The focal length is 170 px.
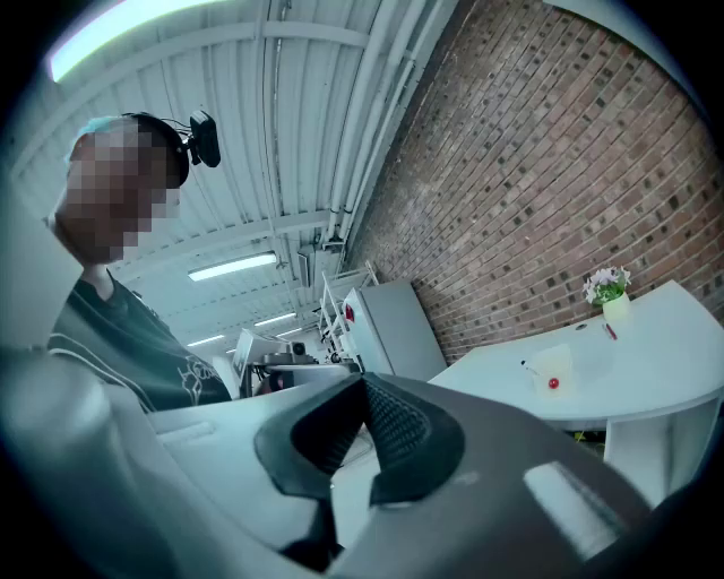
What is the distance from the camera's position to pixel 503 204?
0.696 meters

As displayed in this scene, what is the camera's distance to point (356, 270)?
7.434 feet

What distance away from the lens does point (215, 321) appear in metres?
3.496

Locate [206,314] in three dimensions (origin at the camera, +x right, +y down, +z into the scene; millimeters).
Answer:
(-3597, 637, 3106)

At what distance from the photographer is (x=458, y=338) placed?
1.213 metres

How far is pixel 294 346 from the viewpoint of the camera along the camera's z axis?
0.236 meters

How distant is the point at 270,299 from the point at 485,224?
4238 millimetres

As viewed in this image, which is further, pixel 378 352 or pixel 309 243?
pixel 309 243

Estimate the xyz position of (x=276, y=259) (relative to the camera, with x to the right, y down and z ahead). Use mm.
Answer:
(-1172, -380, 2172)

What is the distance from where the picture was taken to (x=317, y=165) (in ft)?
5.407

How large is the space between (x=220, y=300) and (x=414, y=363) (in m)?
3.991

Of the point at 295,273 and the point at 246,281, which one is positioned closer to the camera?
the point at 246,281

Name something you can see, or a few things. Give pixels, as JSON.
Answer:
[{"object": "thin dark pen", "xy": [527, 365]}]

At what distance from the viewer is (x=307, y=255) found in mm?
2644

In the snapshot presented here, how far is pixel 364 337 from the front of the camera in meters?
1.371

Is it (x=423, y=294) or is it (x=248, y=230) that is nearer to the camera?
(x=423, y=294)

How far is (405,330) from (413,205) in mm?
1038

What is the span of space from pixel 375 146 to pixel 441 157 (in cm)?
63.7
